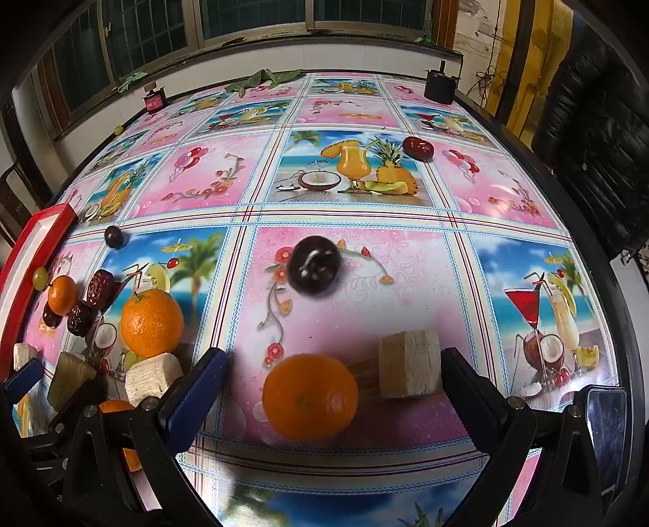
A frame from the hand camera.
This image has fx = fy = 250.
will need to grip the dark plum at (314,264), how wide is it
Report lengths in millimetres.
27 mm
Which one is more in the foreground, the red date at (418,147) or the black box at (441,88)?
The red date
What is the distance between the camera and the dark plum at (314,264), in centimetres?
11.7 cm
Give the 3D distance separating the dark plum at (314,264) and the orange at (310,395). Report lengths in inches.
2.4 in
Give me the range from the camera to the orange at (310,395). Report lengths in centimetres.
7.7 cm
